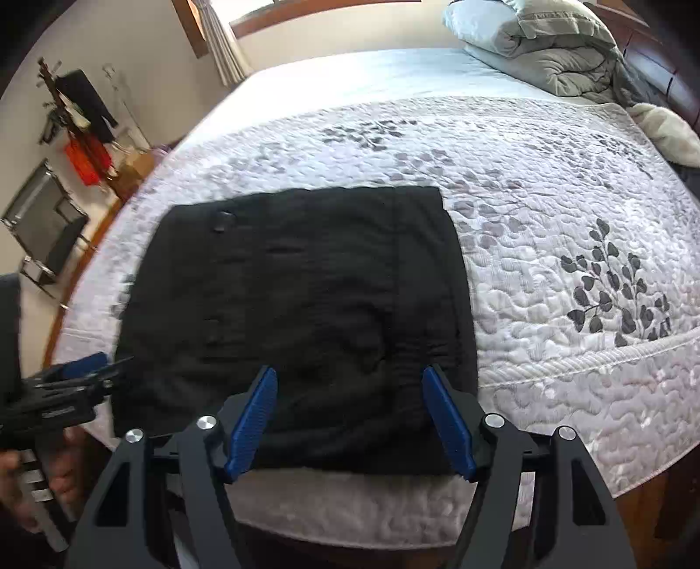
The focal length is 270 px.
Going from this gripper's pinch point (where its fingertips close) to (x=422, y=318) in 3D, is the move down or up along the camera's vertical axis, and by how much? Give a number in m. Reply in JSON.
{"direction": "up", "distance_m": 0.025}

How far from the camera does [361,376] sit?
14.6 cm

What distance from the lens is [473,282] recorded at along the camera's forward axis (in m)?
0.229

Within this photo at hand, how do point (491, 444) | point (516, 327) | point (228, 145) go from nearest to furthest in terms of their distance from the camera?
point (491, 444)
point (516, 327)
point (228, 145)

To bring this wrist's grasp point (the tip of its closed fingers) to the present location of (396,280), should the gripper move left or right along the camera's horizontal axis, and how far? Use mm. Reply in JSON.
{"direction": "right", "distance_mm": 27}

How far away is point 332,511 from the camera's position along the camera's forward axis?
0.528 ft

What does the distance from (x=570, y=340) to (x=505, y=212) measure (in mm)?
158

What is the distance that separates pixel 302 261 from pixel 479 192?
24.5 centimetres

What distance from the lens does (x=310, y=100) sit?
63.5 cm

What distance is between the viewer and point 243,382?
5.99 inches

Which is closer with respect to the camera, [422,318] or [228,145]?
[422,318]

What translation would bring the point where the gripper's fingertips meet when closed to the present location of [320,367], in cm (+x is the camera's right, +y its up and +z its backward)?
(-1.8, -0.3, -2.1)

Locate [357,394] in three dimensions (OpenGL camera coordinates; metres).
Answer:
(0.004, -0.052, -0.141)

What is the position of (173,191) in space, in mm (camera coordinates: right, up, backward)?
(-392, 236, -473)

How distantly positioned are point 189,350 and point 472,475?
182 millimetres

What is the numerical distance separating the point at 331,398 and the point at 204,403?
0.086 metres

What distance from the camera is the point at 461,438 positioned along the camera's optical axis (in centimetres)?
6.9

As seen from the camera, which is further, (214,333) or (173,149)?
(173,149)

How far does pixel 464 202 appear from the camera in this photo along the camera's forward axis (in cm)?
28.0

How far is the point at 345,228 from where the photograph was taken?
176 mm

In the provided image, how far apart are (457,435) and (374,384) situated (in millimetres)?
73

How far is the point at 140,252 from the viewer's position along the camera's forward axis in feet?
1.211

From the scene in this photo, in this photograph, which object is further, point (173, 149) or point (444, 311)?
point (173, 149)

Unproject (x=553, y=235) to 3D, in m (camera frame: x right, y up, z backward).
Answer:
(0.228, 0.070, -0.232)

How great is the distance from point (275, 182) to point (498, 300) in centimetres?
35.0

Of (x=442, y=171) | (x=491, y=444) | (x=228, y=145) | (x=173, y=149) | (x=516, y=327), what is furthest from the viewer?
(x=173, y=149)

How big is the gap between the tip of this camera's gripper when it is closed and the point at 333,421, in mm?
33
